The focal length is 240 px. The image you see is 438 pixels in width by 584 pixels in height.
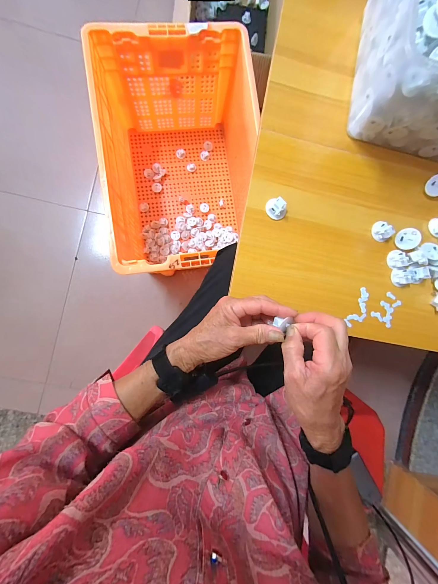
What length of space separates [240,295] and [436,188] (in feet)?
1.217

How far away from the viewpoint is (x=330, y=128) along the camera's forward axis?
1.281 feet

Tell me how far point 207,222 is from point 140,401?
2.231 ft

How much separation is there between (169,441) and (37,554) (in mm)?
129

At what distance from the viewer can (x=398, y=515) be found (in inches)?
32.35

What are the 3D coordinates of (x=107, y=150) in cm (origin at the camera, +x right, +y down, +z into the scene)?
(-26.8, -34.0, 56.5)

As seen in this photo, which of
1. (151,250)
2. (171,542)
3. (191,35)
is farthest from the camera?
(151,250)

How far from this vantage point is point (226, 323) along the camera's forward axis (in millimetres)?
285

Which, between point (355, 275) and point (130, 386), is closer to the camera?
point (130, 386)

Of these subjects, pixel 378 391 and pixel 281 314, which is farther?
pixel 378 391

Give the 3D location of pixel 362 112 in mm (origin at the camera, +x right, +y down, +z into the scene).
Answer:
(212, -266, 348)

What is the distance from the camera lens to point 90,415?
0.276m

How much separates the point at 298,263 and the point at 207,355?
0.205 m

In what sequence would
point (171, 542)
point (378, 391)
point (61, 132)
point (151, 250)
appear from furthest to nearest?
1. point (61, 132)
2. point (378, 391)
3. point (151, 250)
4. point (171, 542)

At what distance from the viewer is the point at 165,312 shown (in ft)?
2.779

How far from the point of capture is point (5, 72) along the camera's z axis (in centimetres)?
89.7

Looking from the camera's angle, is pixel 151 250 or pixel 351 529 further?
pixel 151 250

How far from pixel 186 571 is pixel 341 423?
0.657ft

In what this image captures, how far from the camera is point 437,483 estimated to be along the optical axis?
0.925 m

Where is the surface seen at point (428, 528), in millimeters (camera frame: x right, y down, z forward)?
(658, 740, 737)

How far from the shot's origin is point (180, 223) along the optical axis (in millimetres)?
829

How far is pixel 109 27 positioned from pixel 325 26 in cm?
48.7

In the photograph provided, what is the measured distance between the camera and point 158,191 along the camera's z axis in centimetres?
83.4
